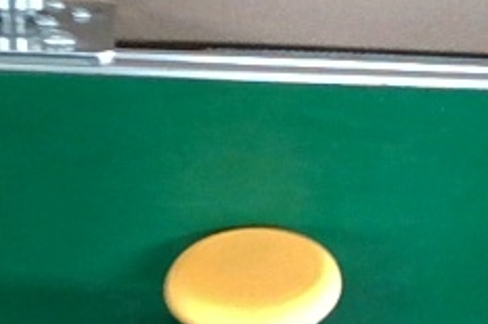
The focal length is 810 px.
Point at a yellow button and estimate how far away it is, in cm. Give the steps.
Position in the image: (250, 285)
Opposite edges: (166, 287), (340, 287)
Span in the image = 340 - 166 = 174 px
Real span ≈ 3.9 cm
Depth = focal length · real span / span in the image = 810 · 3.9 / 174 = 18.2 cm
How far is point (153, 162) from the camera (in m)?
0.186
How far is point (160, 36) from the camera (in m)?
0.245
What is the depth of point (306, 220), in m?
0.198
